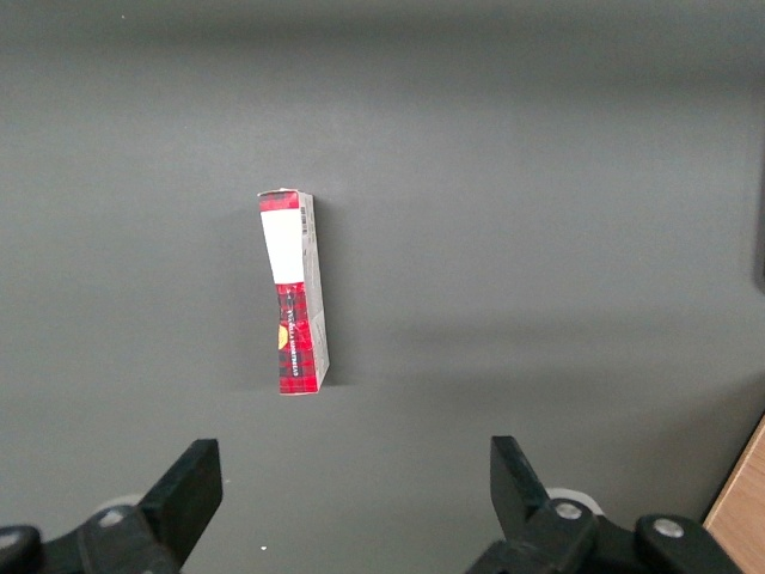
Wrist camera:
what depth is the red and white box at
By my estimate, the red and white box is 17.5 inches from the camera.

